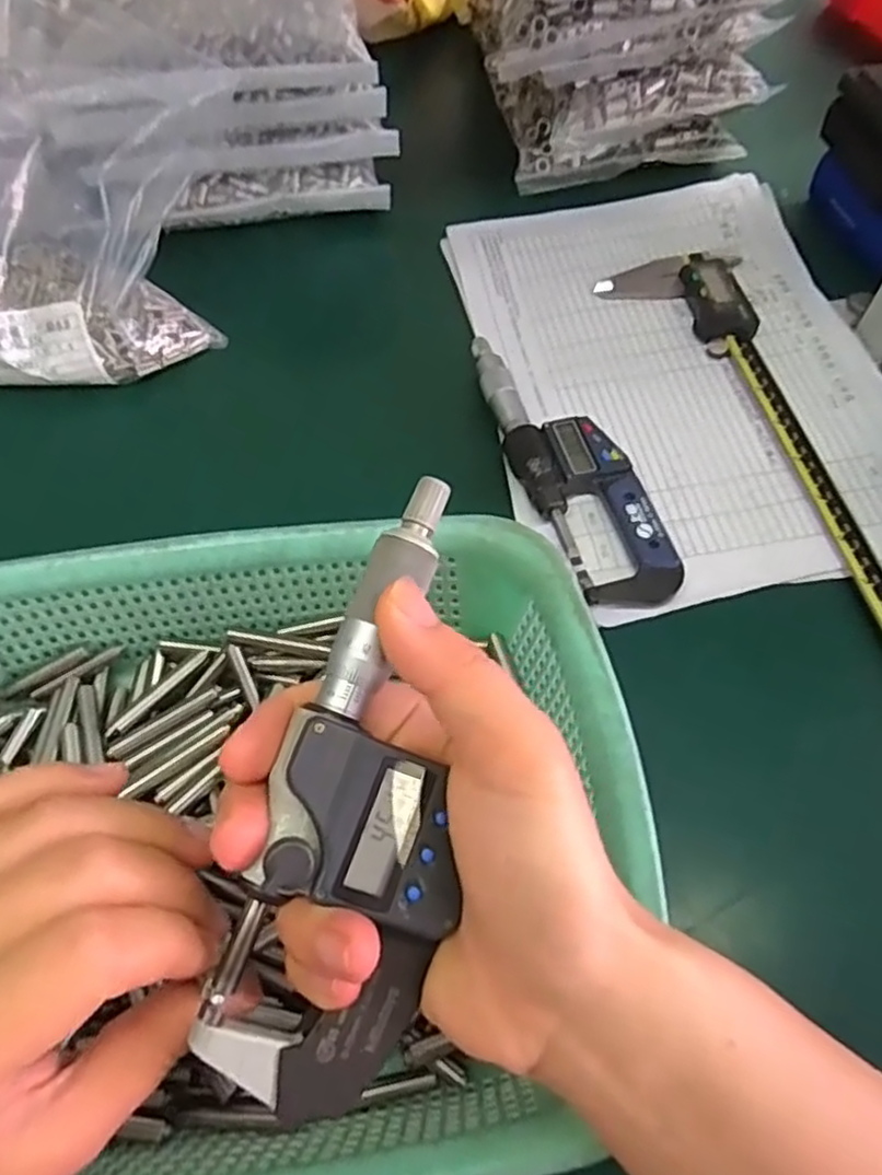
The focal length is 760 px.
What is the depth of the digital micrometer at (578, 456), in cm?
40.0
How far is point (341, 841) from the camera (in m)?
0.180
